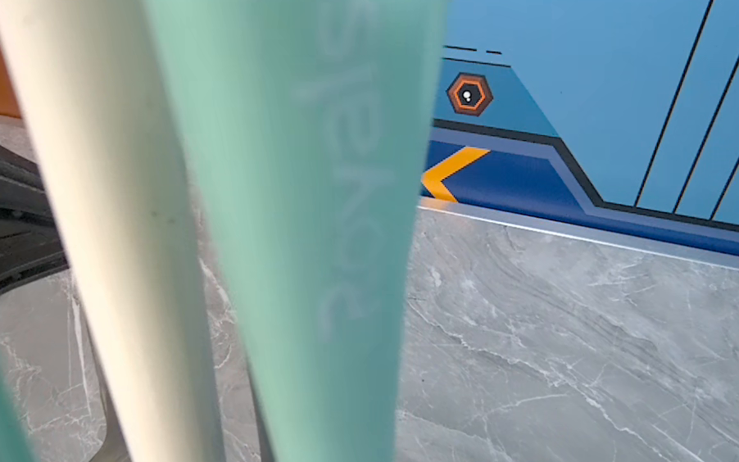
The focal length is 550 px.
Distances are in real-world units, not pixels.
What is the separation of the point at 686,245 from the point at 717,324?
0.125 metres

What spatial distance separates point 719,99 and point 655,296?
0.581 ft

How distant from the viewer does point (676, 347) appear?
0.479 meters

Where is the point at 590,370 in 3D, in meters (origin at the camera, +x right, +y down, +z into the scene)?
(0.182, 0.108, 0.459)

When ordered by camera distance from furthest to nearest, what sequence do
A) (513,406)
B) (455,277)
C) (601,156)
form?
(601,156), (455,277), (513,406)

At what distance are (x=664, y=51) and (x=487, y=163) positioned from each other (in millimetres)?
192

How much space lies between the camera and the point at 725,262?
56.1 cm

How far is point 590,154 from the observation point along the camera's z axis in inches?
22.97

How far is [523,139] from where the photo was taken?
59.4 centimetres

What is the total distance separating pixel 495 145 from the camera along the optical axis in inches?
23.87

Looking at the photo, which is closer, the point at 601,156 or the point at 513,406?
the point at 513,406

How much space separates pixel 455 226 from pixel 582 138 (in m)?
0.154

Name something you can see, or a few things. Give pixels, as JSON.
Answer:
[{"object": "mint handle", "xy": [331, 191]}]

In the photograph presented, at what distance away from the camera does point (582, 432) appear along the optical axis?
0.416 m

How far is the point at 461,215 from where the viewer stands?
61.1 centimetres

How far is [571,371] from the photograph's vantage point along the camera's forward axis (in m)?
0.458

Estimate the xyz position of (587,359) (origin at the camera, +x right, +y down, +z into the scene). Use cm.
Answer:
(18.3, 10.1, 46.9)
